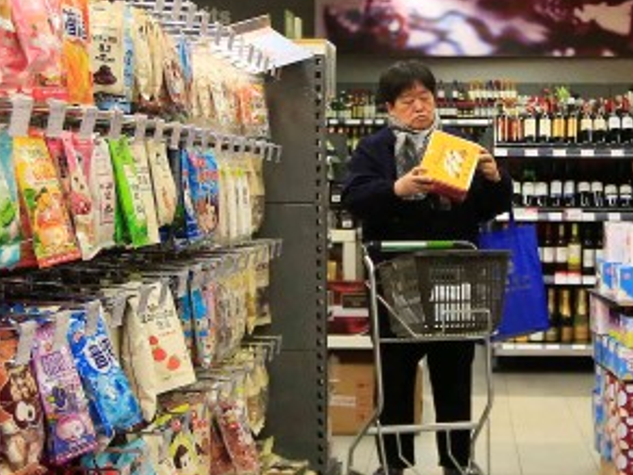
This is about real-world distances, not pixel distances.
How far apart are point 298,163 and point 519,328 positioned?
1.38 meters

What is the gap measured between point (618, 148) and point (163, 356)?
6.61 meters

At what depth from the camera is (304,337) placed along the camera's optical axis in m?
4.42

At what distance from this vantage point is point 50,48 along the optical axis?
2.05m

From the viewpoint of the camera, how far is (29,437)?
1912mm

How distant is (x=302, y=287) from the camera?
438cm

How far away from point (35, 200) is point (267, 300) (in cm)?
243

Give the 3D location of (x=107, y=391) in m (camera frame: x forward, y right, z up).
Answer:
(2.18, -0.40, -0.29)

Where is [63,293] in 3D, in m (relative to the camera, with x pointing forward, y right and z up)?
(2.36, -0.51, -0.12)

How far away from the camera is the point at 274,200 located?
4.39m

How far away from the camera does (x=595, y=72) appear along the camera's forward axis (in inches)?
444

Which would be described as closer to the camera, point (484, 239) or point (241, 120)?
point (241, 120)

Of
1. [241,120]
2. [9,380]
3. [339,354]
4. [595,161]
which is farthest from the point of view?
[595,161]

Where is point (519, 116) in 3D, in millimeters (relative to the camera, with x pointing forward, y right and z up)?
(8806, 1568, 930)

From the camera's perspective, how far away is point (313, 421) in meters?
4.44

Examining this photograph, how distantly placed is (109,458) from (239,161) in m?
1.53

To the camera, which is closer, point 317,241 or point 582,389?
point 317,241

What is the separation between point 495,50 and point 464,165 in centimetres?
681

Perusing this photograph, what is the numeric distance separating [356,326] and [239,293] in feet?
8.12

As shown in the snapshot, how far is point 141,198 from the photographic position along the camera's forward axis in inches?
99.4

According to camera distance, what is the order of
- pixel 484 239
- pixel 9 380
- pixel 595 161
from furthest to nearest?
pixel 595 161
pixel 484 239
pixel 9 380

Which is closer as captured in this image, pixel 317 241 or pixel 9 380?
pixel 9 380

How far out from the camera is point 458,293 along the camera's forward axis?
4.47m
